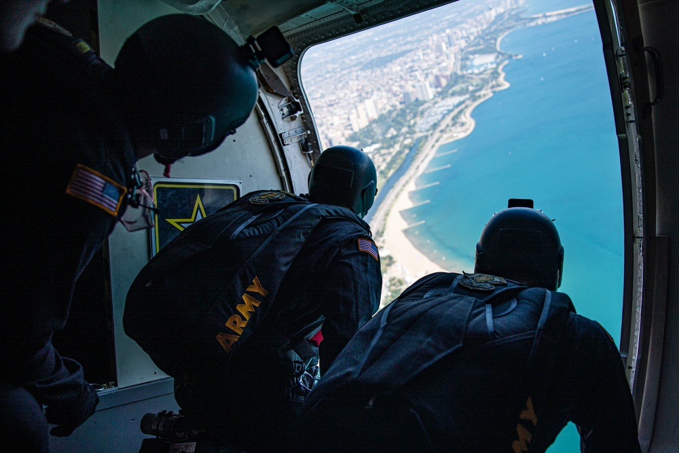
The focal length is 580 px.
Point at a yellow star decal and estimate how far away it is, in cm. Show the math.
Location: (193, 216)
Edge pixels: (175, 227), (202, 206)
Span in the image = sqrt((202 - 175)^2 + (227 - 206)^2) = 34 px
Physical span: about 13.4 cm
Depth = focal length * physical span / span in the image = 580 * 13.4 / 34 = 228.6 cm
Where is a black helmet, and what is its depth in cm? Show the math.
Location: (185, 85)
Edge pixels: (142, 26), (223, 140)
Span in the image = sqrt((223 - 142)^2 + (140 - 26)^2) = 140 px
Physical span: about 25.8 cm
Depth = focal length * physical span / span in the image = 580 * 25.8 / 140 = 106.9 cm
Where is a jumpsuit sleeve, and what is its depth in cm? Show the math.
Location: (349, 296)
Edge pixels: (327, 368), (366, 238)
Span in the image = sqrt((366 - 327)^2 + (368 - 238)^2) = 136 px
Physical span: about 35.6 cm
Depth = focal length * physical span / span in the image = 580 * 35.6 / 136 = 151.8 cm
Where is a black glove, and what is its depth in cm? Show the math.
Location: (72, 413)
Edge pixels: (49, 431), (96, 394)
Span in the image = sqrt((96 - 49)^2 + (431 - 394)^2) = 60 px
Physical span: about 14.1 cm
Depth = focal length * physical span / span in the image = 580 * 14.1 / 60 = 136.3 cm
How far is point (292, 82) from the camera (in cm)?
263.7
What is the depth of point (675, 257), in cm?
186.8
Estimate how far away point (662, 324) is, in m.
1.92
